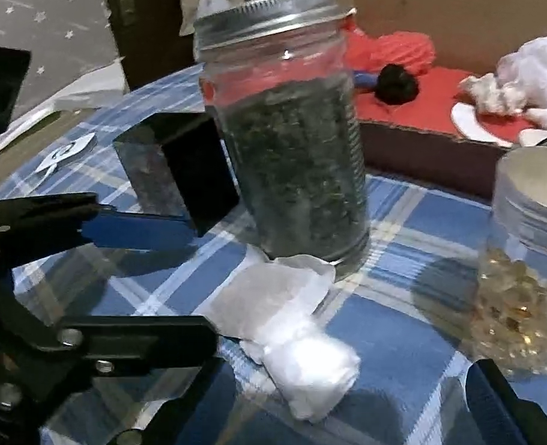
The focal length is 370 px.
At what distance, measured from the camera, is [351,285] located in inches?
6.64

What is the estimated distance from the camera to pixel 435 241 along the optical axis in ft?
0.576

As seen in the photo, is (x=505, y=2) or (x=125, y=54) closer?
(x=505, y=2)

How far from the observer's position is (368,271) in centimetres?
17.3

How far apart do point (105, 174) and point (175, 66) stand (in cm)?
114.6

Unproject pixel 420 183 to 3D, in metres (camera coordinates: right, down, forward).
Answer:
(0.090, -0.026, 0.216)

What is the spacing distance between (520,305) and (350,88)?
10.1 centimetres

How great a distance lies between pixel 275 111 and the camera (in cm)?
12.7

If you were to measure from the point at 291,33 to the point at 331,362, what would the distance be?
0.112 meters

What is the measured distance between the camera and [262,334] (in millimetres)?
140

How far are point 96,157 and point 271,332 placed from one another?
37.8cm

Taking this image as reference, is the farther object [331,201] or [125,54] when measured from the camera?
[125,54]

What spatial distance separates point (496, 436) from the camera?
7.0 centimetres

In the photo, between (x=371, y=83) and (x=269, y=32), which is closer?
(x=269, y=32)

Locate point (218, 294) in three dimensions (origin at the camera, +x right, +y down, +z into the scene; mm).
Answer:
(-27, 34, 173)

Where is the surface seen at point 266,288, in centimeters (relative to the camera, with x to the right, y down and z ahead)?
(-0.3, 2.9, 16.0)

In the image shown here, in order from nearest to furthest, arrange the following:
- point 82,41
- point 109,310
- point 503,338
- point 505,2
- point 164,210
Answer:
1. point 503,338
2. point 109,310
3. point 164,210
4. point 505,2
5. point 82,41

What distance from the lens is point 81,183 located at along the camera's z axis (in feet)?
1.207

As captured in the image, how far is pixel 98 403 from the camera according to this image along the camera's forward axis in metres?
0.149

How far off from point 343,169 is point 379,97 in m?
0.210

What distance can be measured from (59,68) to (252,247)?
46.10 inches

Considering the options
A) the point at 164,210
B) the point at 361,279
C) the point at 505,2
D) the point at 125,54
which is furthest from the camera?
the point at 125,54

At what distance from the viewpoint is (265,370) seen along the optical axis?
0.474 feet
